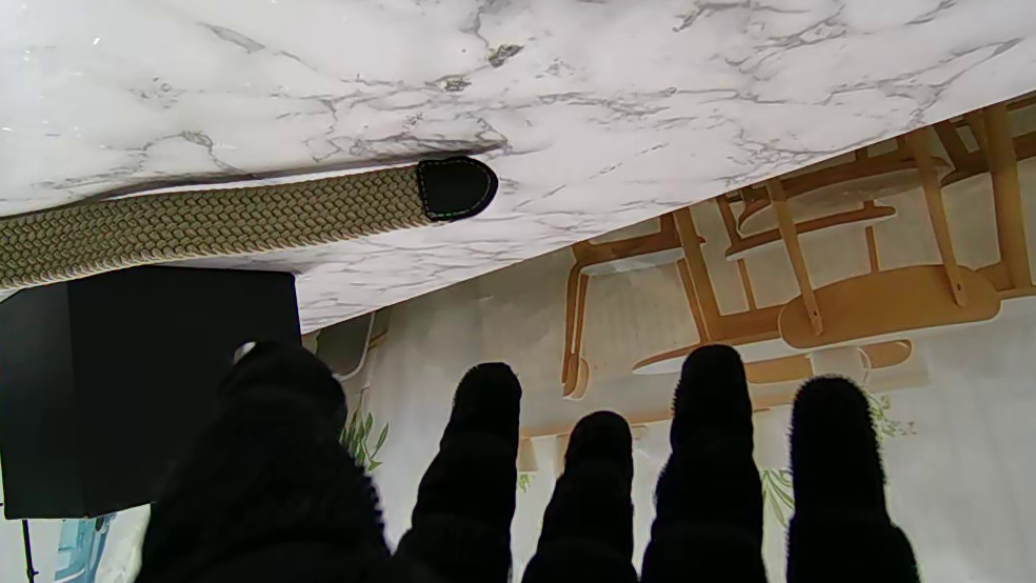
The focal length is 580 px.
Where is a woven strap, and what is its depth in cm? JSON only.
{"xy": [81, 240], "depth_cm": 25.6}
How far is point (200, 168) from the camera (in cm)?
24.2
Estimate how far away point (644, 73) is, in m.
0.228
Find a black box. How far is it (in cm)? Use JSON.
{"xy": [114, 342], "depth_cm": 34.3}
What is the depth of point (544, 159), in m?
0.305
